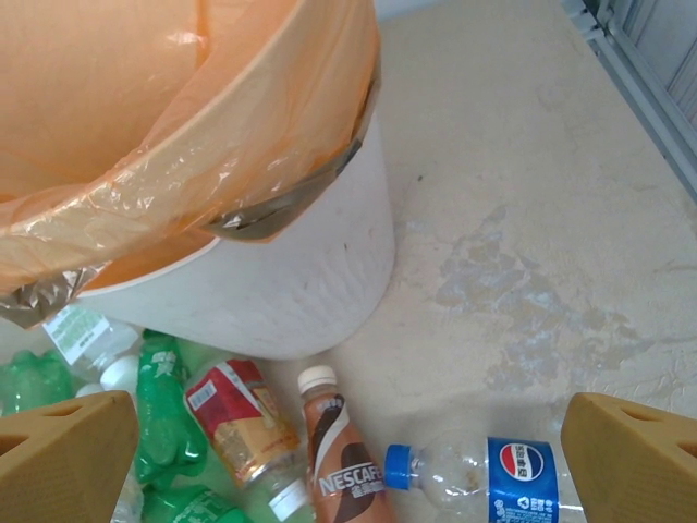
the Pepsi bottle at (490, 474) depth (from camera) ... 27.9 cm.
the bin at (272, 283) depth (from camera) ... 23.2 cm.
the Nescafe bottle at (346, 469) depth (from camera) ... 30.7 cm.
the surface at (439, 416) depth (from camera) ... 35.5 cm.
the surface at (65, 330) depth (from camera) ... 42.8 cm.
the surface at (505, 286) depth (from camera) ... 38.5 cm.
